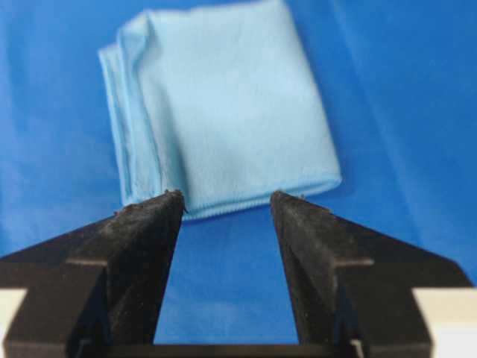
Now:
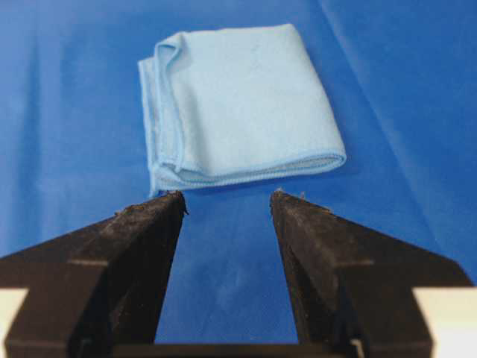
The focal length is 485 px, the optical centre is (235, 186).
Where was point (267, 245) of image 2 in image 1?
[256, 285]
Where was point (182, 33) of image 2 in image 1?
[149, 16]
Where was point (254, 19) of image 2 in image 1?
out of view
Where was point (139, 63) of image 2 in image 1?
[101, 55]
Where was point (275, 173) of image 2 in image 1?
[263, 199]
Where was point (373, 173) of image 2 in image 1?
[370, 192]
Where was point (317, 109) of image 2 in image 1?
[310, 119]
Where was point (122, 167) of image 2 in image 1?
[92, 193]
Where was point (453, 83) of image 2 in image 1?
[461, 70]
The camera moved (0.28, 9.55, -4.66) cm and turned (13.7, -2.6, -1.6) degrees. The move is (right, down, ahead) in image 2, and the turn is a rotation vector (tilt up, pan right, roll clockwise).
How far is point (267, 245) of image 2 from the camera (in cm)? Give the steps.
Same point in image 1: (256, 285)
Lens distortion: small
Corrected for the turn = (256, 285) rotated by (-13.7, 2.6, 1.6) degrees = (276, 416)
Parallax in y = 416 − 245 = 171 px
Pixels from centre = 416 − 186 = 230 px
Depth = (focal length × move down − pixels from centre × move ahead) / parallax = (485 × 9.55 − 230 × (-4.66)) / 171 = (4631.75 − (-1071.8)) / 171 = 5703.55 / 171 = 33.4 cm
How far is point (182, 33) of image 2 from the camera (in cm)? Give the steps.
Same point in image 1: (149, 16)
Lens distortion: small
Corrected for the turn = (149, 16) rotated by (-13.7, 2.6, 1.6) degrees = (178, 137)
Parallax in y = 137 − 33 = 104 px
Pixels from centre = 137 − 186 = -49 px
Depth = (focal length × move down − pixels from centre × move ahead) / parallax = (485 × 9.55 − (-49) × (-4.66)) / 104 = (4631.75 − 228.34) / 104 = 4403.41 / 104 = 42.3 cm
